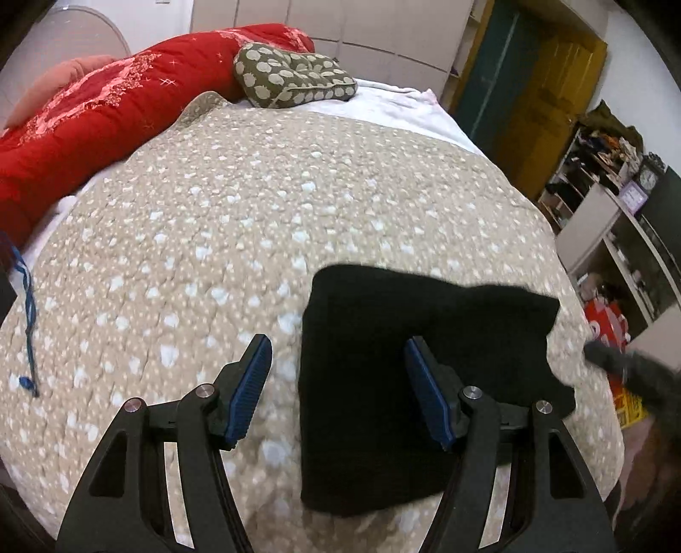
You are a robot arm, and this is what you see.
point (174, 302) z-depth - 7.2 in
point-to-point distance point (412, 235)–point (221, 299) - 8.5 in
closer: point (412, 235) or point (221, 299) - Point (221, 299)
